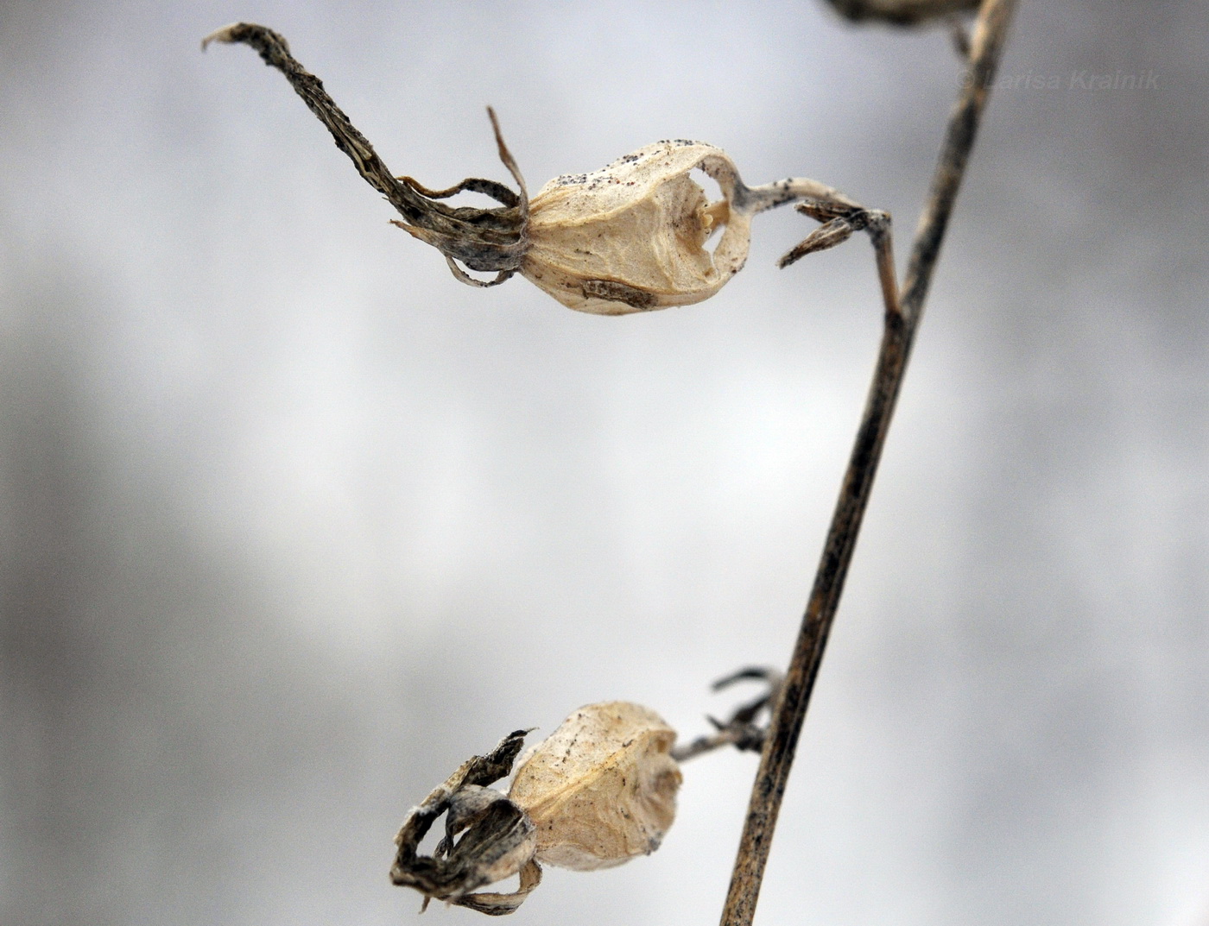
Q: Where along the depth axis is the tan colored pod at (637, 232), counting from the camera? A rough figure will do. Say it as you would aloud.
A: Sixty-three millimetres
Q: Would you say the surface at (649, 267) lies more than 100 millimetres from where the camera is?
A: No
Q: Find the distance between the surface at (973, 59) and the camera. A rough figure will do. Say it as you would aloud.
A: Fifty-seven millimetres
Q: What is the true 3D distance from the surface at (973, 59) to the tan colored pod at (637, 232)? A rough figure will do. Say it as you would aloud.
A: Fifteen millimetres
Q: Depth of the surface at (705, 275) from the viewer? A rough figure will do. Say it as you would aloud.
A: Sixty-four millimetres
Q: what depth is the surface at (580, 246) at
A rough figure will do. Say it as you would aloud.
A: Sixty-three millimetres
